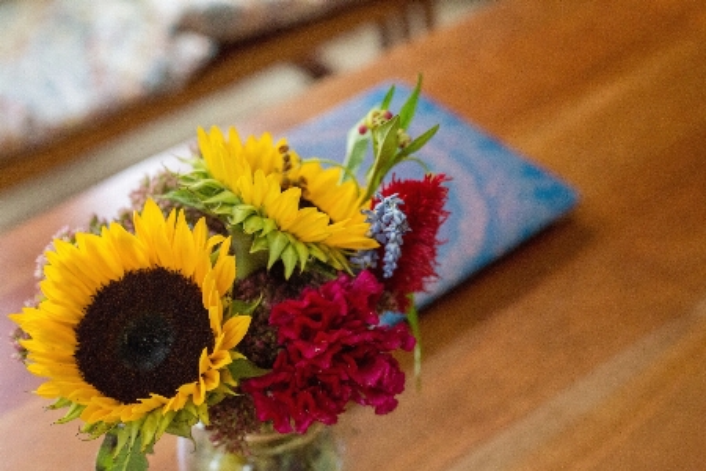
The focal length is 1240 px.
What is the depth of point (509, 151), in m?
0.920
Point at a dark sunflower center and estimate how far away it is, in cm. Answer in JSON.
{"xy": [143, 335], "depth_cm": 53.3}
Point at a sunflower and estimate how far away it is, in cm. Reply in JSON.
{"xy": [137, 325], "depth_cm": 53.3}
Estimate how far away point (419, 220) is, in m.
0.565
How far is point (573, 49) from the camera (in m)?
1.068
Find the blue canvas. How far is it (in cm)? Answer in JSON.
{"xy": [474, 186], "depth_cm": 88.3}
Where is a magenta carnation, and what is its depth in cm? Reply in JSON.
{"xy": [330, 357], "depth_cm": 52.6}
